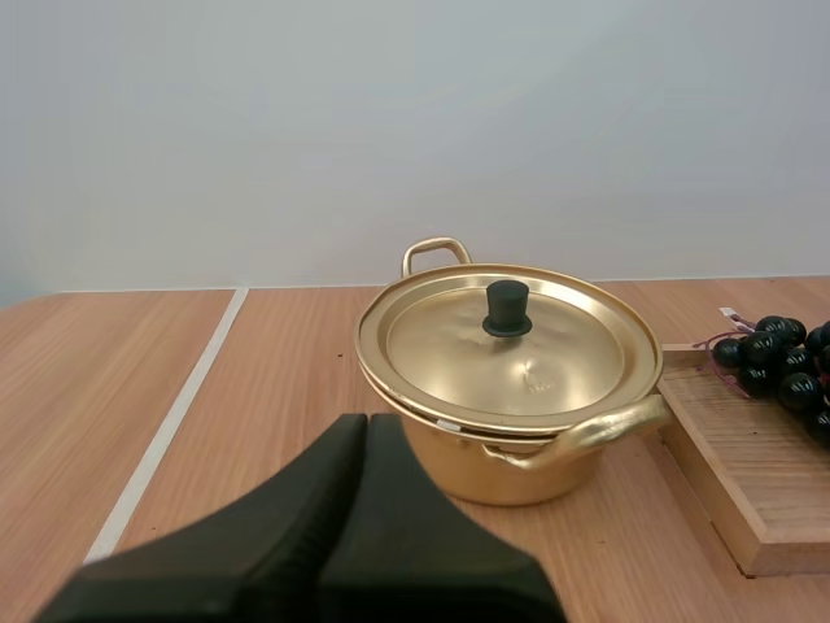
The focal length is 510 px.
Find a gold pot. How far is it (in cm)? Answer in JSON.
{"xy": [499, 474], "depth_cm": 25.0}
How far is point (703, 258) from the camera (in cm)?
50.0
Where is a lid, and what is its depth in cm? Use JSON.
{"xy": [441, 348], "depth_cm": 27.8}
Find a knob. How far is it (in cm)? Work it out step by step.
Location: (506, 308)
Edge pixels: (507, 279), (507, 336)
Apparent span = 336 − 279 = 57 px
Actual span ≈ 3.2 cm
Distance = focal length × actual span ÷ apparent span = 510 × 3.2 ÷ 57 = 28.6 cm
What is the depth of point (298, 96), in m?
0.408
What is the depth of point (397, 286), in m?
0.338
